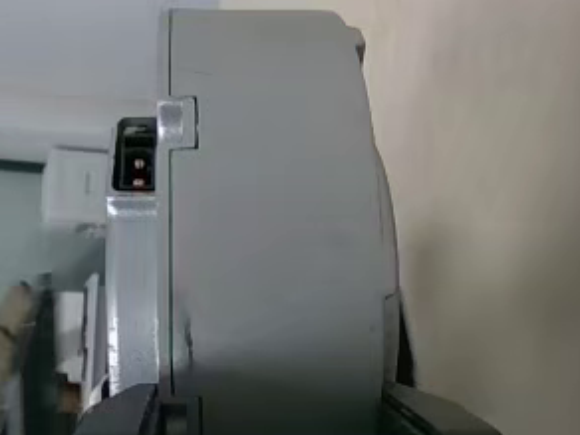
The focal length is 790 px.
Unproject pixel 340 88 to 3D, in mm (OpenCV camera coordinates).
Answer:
(6, -16, 104)

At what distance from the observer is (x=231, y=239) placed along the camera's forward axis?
3.59 inches

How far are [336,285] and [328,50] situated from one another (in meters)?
0.035

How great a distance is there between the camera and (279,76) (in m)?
0.105

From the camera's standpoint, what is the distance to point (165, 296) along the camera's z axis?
3.46 inches

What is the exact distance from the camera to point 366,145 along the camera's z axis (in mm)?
99

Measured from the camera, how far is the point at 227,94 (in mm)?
102

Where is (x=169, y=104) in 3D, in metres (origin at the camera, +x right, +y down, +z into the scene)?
(-0.015, -0.014, 0.099)

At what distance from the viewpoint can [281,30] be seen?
11.1 centimetres

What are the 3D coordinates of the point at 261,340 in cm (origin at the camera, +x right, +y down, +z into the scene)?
(-0.3, 1.4, 8.8)

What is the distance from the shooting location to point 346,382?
8.9 centimetres

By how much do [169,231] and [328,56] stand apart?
0.034 m

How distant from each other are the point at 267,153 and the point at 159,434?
1.42 inches

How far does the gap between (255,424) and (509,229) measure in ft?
0.536

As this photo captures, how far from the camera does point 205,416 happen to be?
87 mm

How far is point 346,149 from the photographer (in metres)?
0.098
